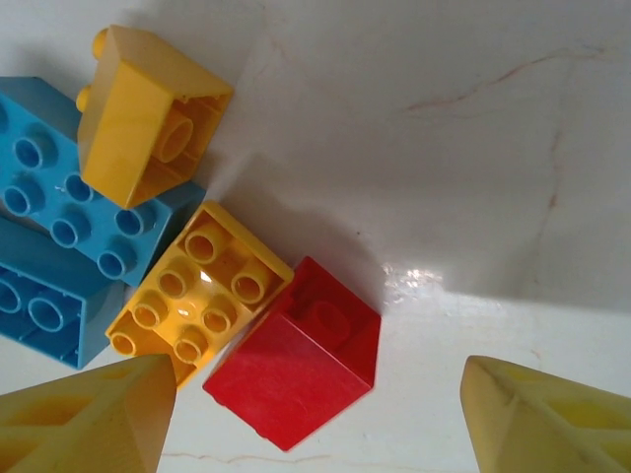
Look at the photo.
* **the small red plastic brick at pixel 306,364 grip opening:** 31 millimeters
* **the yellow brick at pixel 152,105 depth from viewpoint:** 80 millimeters
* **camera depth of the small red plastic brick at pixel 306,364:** 96 millimeters
